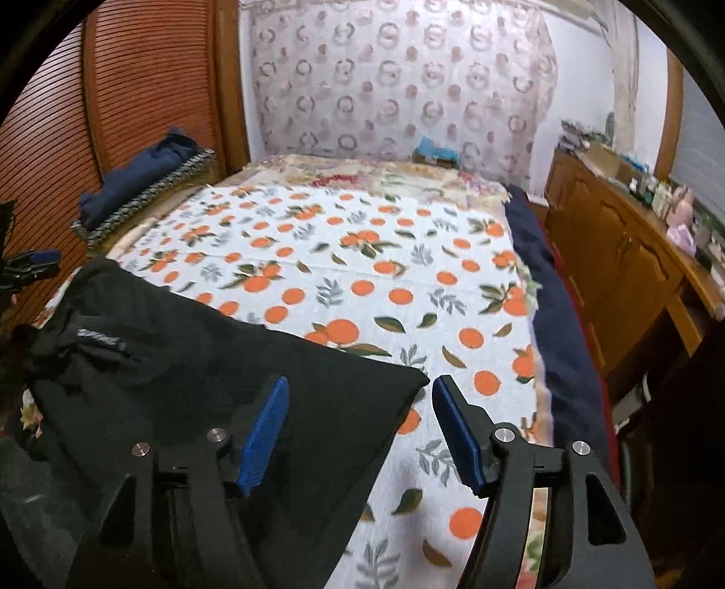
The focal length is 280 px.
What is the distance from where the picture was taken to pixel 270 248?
25.7cm

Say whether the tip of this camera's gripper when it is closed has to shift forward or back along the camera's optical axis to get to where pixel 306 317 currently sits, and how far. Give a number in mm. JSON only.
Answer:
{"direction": "forward", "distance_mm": 68}

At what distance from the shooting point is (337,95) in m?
1.576

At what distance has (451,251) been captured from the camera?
0.813ft

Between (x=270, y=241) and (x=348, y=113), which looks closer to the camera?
(x=270, y=241)

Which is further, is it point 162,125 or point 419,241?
point 162,125

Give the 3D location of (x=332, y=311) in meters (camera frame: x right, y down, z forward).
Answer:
(-0.022, 0.003, 0.200)

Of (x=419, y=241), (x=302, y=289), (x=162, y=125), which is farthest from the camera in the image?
(x=162, y=125)

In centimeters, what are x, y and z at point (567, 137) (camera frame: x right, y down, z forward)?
(142.0, -119.2, 127.6)

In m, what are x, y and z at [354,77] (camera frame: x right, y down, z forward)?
(-0.060, -1.609, 1.456)

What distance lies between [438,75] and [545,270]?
5.307 ft

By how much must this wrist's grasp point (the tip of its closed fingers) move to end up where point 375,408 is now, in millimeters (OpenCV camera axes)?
(6, 20, 22)

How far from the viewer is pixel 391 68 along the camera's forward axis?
1373mm

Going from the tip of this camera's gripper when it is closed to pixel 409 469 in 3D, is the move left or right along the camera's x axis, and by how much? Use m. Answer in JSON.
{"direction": "right", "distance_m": 0.024}

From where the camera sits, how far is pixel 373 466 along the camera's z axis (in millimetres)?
131

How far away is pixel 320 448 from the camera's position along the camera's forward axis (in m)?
0.135

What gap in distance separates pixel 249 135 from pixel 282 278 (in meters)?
2.315

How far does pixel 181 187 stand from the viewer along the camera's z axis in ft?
1.064

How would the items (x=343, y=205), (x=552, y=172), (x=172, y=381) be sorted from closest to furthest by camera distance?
(x=172, y=381) < (x=343, y=205) < (x=552, y=172)

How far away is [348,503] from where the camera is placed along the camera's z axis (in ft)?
0.386

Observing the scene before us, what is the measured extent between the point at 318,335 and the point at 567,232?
1860 mm

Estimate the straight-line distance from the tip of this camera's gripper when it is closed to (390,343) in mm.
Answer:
56

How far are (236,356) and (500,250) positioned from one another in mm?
252

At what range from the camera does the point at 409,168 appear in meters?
1.195

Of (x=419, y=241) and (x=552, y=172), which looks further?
(x=552, y=172)

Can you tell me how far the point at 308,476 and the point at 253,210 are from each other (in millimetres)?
304

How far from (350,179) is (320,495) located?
113.6 centimetres
